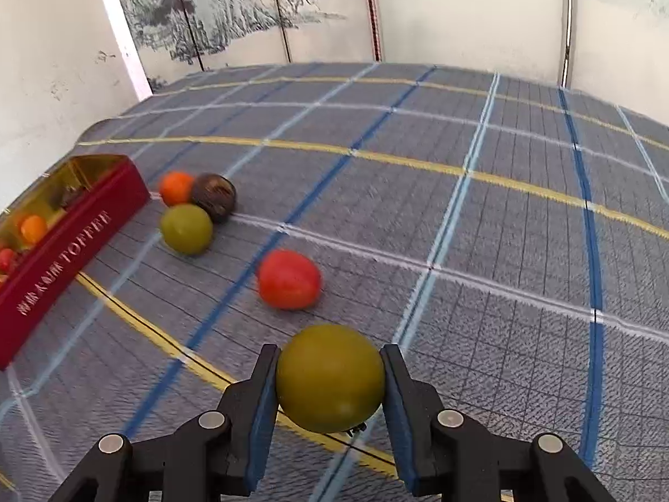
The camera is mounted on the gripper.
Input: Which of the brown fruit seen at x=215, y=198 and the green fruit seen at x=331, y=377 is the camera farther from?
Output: The brown fruit.
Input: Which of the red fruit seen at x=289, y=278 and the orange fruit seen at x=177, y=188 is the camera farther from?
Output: The orange fruit.
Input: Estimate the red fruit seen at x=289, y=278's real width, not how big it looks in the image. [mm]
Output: 35 mm.
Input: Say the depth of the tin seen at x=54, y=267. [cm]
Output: 21.9 cm.
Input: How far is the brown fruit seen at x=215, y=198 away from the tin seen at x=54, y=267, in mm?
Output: 157 mm.
